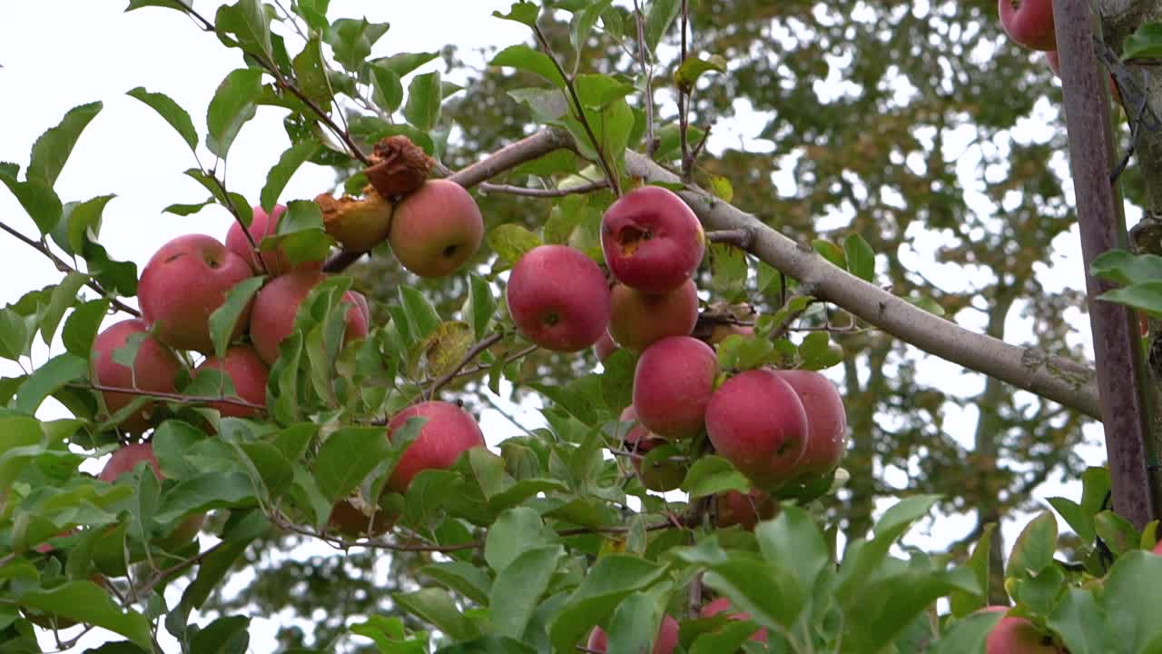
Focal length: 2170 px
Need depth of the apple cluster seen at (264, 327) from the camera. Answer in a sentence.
The apple cluster seen at (264, 327) sits about 5.0 ft away.
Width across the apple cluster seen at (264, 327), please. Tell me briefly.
Approximately 0.9 ft.
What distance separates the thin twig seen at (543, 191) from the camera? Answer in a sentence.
The camera is 5.4 ft from the thin twig seen at (543, 191).
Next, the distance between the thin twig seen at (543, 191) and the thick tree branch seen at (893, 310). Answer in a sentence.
The distance is about 1.0 ft.
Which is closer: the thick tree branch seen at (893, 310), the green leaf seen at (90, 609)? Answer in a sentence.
I'd say the green leaf.
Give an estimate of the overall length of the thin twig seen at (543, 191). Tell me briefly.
0.3 ft or so.
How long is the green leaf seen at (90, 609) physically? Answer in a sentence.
I'd guess 0.3 ft.
